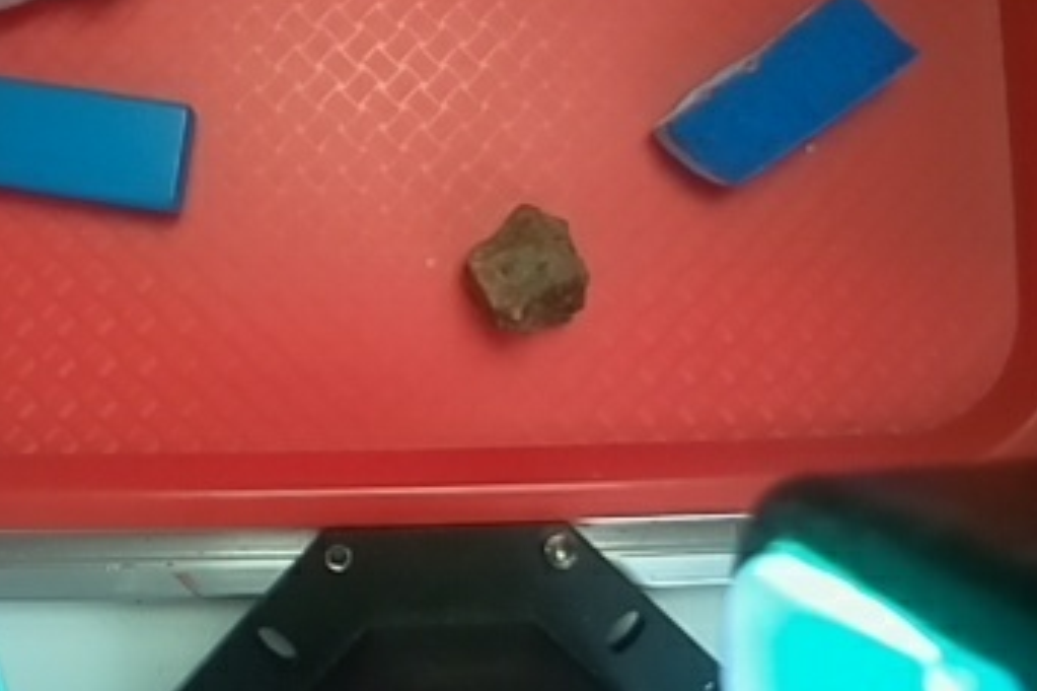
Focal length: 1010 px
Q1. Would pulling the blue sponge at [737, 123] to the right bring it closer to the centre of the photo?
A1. no

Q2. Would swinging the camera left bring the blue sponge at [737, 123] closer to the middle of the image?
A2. no

